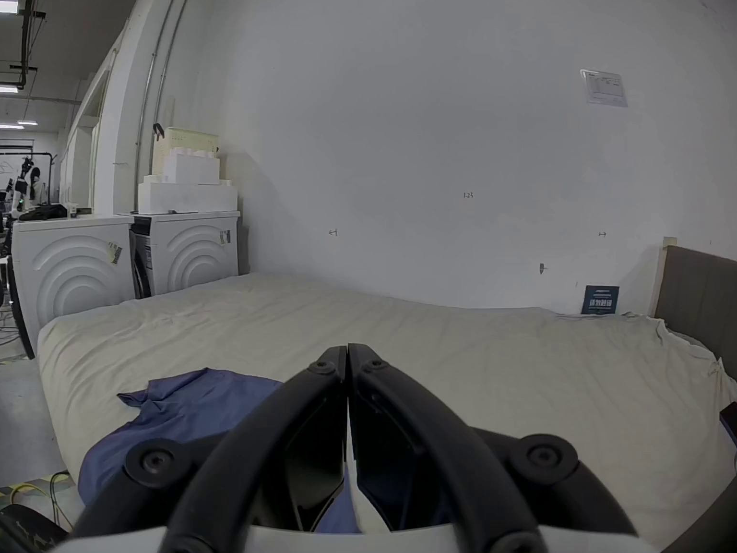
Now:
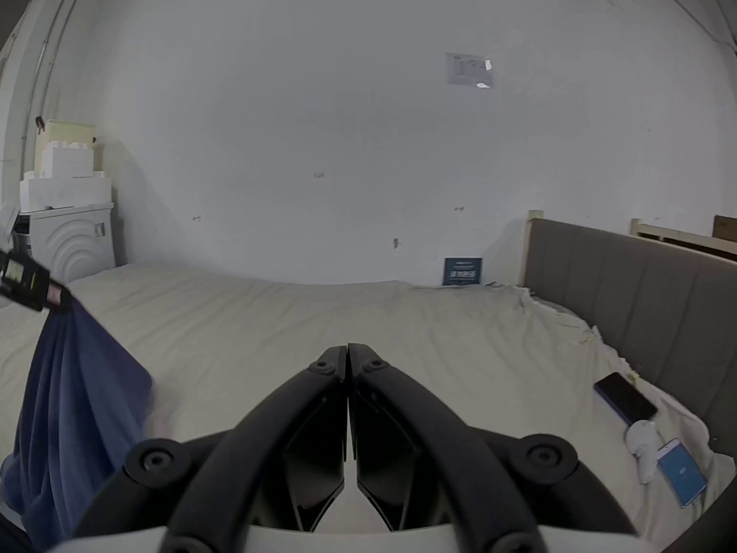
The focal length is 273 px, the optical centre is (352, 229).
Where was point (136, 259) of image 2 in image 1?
[262, 268]
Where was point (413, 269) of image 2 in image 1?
[556, 296]
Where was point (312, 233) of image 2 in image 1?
[459, 254]
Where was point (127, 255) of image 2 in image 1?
[251, 263]
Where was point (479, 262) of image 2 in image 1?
[616, 290]
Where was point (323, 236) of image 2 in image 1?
[470, 258]
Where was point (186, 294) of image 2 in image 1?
[329, 311]
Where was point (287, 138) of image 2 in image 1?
[434, 155]
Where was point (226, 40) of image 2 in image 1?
[357, 54]
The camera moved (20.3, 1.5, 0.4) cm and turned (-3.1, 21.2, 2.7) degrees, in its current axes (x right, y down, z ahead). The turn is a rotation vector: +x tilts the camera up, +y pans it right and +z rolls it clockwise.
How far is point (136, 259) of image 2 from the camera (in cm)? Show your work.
Same point in image 1: (262, 268)
Lens distortion: too large to triangulate
Depth: about 131.8 cm
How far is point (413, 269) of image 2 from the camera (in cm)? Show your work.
Same point in image 1: (556, 296)
Lens distortion: too large to triangulate
Depth: about 116.7 cm
